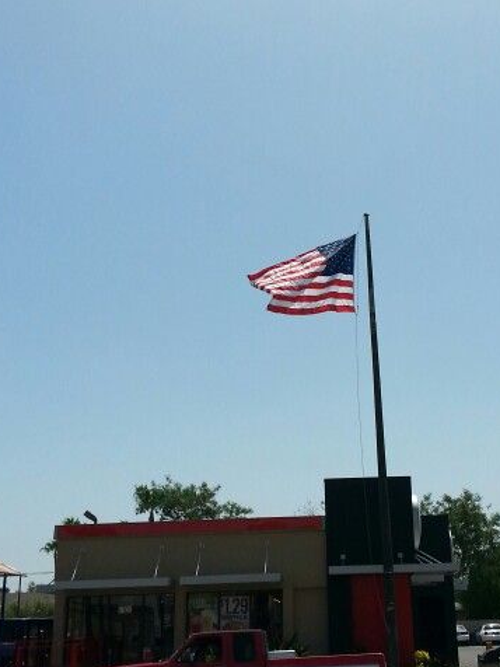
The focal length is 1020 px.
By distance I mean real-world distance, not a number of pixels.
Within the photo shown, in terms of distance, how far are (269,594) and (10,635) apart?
22.5ft

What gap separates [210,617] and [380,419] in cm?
922

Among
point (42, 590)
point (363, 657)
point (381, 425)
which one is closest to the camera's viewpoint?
point (363, 657)

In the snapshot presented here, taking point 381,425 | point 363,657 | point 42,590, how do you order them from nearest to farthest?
1. point 363,657
2. point 381,425
3. point 42,590

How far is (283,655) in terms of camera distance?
18085mm

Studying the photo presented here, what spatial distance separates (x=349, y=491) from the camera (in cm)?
2812

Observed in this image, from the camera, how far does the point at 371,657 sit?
17.9 m

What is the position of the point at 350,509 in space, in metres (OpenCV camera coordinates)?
(2.79, 4.86, 27.94)

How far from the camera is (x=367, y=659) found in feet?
58.6

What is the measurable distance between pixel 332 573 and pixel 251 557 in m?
2.27

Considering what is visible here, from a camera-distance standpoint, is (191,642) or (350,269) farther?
(350,269)

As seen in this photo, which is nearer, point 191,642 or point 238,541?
point 191,642

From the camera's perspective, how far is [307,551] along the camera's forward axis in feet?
91.0

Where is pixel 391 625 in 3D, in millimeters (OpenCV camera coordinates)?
(2946, 6084, 21028)

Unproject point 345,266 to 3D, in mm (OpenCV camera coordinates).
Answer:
(2044, -1411, 21649)

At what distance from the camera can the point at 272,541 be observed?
91.4ft

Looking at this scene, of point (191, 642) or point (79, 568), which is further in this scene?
point (79, 568)

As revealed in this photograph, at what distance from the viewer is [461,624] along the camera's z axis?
218 feet

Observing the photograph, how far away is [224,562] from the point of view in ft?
90.9

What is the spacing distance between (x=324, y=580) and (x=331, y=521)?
1.58m

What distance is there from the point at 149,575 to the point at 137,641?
2.09 metres

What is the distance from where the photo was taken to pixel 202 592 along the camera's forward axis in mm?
27748

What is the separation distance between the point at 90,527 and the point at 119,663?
378cm
